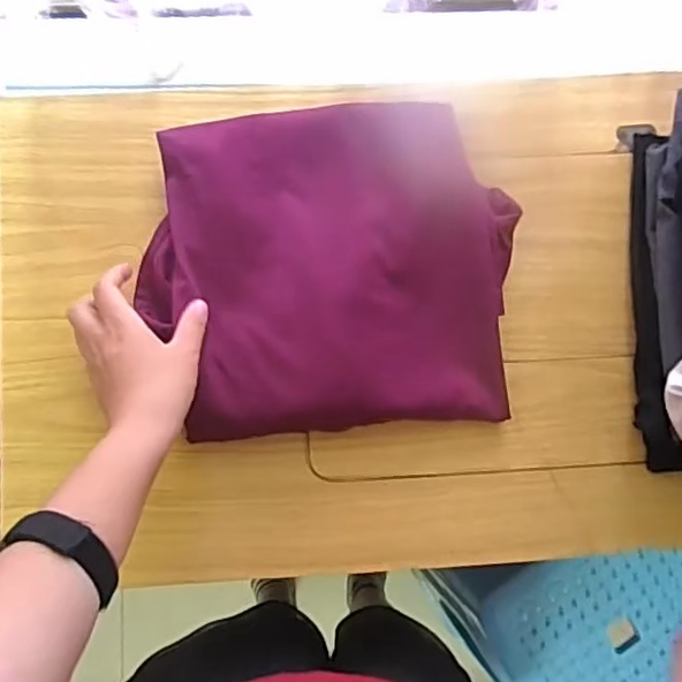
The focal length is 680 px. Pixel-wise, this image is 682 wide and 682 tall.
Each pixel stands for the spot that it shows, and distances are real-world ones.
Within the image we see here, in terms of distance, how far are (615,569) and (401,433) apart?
43.3cm

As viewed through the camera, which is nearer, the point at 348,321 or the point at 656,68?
the point at 348,321

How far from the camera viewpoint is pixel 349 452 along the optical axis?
579mm

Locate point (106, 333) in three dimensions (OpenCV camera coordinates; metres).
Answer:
(-0.174, -0.006, 0.504)

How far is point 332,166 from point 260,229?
0.267 feet

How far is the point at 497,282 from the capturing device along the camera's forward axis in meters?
0.562

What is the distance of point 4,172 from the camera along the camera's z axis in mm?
606

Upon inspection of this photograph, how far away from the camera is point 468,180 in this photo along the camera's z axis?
56.5cm

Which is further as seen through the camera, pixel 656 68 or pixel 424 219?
pixel 656 68

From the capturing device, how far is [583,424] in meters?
0.588

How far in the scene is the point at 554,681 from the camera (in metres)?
0.834

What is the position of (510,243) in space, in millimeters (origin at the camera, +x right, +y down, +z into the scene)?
(144, -83, 576)

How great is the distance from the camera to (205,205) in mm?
569

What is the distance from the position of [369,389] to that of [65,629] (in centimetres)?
28.3

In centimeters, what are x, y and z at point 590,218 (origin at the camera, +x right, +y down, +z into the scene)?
(22.6, -11.1, 61.6)

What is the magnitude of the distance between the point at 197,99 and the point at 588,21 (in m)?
0.364

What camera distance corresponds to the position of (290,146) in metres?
0.576

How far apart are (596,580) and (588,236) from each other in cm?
45.6

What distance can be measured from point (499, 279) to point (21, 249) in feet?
1.370

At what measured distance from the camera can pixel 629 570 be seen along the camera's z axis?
0.837 m
